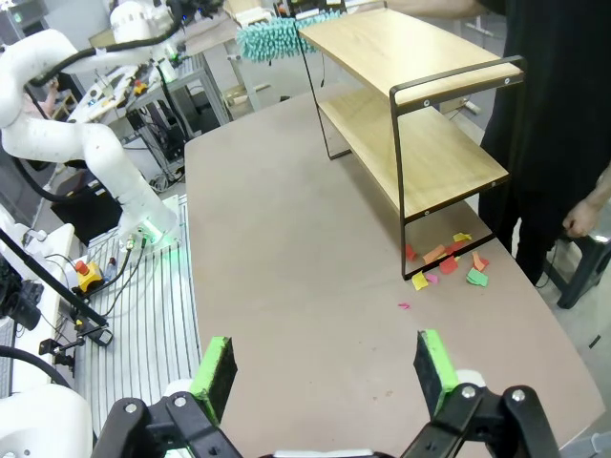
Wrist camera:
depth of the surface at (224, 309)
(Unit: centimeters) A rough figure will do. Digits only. 69
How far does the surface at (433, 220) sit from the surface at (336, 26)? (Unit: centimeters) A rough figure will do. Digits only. 41
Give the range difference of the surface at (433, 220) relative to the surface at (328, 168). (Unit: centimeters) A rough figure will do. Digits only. -20
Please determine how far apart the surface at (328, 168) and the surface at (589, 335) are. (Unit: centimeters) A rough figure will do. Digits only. 100
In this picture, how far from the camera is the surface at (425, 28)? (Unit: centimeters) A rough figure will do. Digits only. 45
